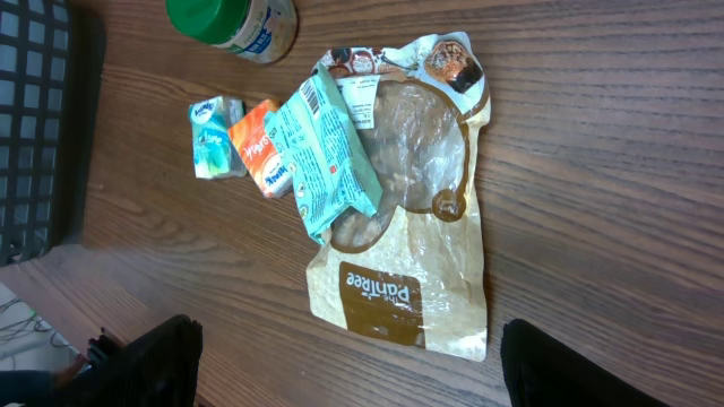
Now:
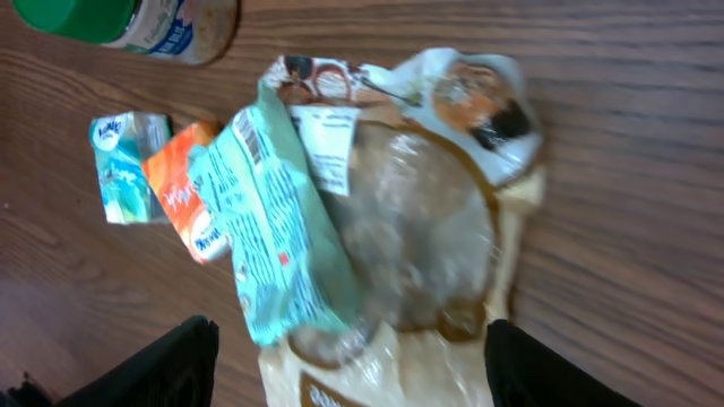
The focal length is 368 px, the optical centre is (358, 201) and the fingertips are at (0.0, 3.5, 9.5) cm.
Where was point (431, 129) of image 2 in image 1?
[425, 81]
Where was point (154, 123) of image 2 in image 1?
[234, 105]
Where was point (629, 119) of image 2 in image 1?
[543, 72]
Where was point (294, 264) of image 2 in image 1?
[340, 169]
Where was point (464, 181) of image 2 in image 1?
[445, 112]
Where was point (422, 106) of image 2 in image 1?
[418, 69]
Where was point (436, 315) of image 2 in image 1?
[431, 203]
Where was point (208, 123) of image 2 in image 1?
[274, 101]
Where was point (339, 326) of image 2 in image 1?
[370, 205]
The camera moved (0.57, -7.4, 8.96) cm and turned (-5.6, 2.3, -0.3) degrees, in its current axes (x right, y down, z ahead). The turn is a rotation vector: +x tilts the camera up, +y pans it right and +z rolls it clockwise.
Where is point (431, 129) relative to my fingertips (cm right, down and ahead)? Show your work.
Match in image 1: (425, 81)
Lens distortion: small
With the camera's turn undone = (425, 81) rotated by (5.6, -2.3, 0.3) degrees = (413, 41)
Disparity in y = 41 − 129 = -88 px
Pixels from centre = 41 − 201 = -160 px
Depth = (focal length × move down − pixels from centre × move ahead) / disparity = (368 × (-7.4) − (-160) × 8.96) / (-88) = (-2723.2 − (-1433.6)) / (-88) = -1289.6 / (-88) = 14.7 cm
Right of the camera = (x − centre x) × depth / focal length = (431 − 358) × 14.7 / 368 = 2.9 cm
Down from the camera = (y − centre y) × depth / focal length = (129 − 201) × 14.7 / 368 = -2.9 cm
Offset = (right, down, depth) − fingertips = (2.9, -2.9, 14.7) − (0.0, 3.5, 9.5) = (2.9, -6.4, 5.2) cm
Is that point where the fingertips would close? no
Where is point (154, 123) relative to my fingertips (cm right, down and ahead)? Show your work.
Match in image 1: (234, 105)
Lens distortion: small
With the camera's turn undone = (234, 105) rotated by (5.6, -2.3, 0.3) degrees = (214, 63)
Disparity in x = 214 − 154 = 60 px
Pixels from centre = 214 − 358 = -144 px
Depth = (focal length × move right − pixels from centre × move ahead) / disparity = (368 × 0.57 − (-144) × 8.96) / 60 = (209.76 − (-1290.24)) / 60 = 1500 / 60 = 25.0 cm
Right of the camera ≈ -14.0 cm
Down from the camera ≈ -5.4 cm
Offset = (right, down, depth) − fingertips = (-14.0, -5.4, 25.0) − (0.0, 3.5, 9.5) = (-14.0, -8.9, 15.5) cm
Is that point where the fingertips would close? no
